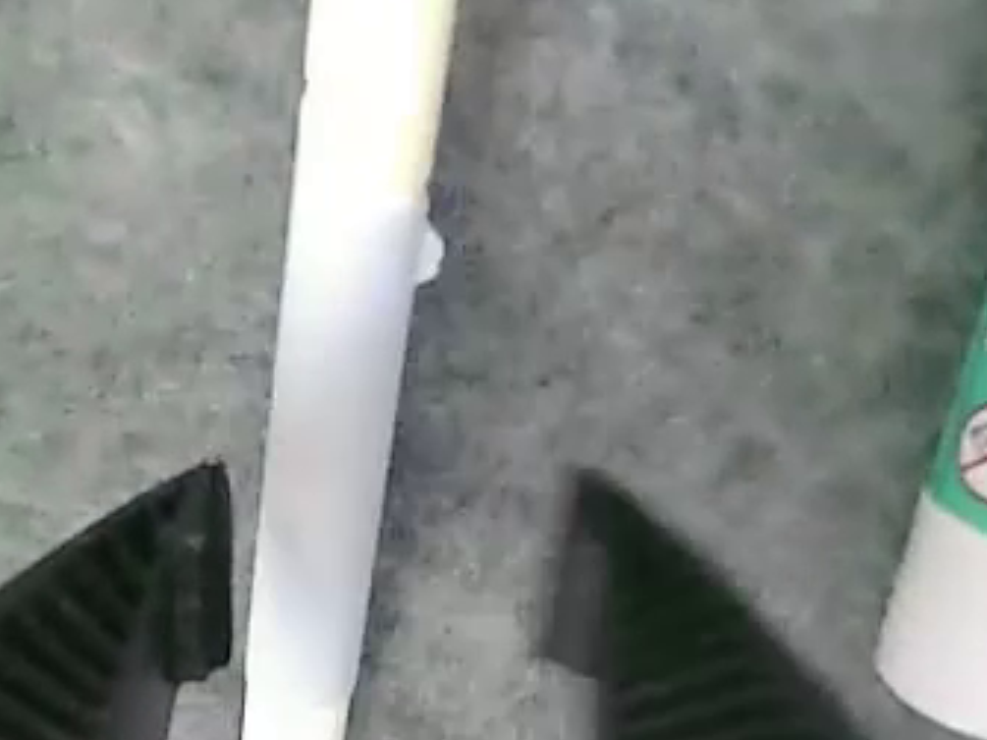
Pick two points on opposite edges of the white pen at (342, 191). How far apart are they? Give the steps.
Physical span: about 1.3 cm
Edge pixels: (292, 186), (430, 202)
Span in the image = sqrt((430 - 292)^2 + (202 - 186)^2) = 139 px
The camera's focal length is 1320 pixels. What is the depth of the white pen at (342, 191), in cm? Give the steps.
Distance = focal length * physical span / span in the image = 1320 * 1.3 / 139 = 12.3 cm
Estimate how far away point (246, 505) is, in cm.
14.6
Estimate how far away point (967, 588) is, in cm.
13.6
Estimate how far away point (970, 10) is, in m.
0.134
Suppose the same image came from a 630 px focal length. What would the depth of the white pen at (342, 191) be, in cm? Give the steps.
Distance = focal length * physical span / span in the image = 630 * 1.3 / 139 = 5.9 cm
